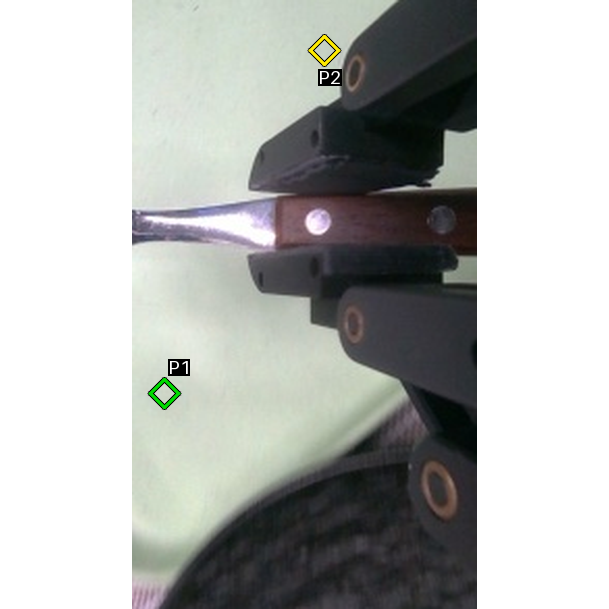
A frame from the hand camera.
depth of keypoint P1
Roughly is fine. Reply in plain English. From the viewpoint of this photo, keypoint P1 is 182 mm away.
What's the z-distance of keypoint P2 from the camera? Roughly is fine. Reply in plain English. Keypoint P2 sits 172 mm from the camera.
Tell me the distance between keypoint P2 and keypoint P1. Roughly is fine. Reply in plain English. The estimated distance from keypoint P1 to keypoint P2 is 150 mm.
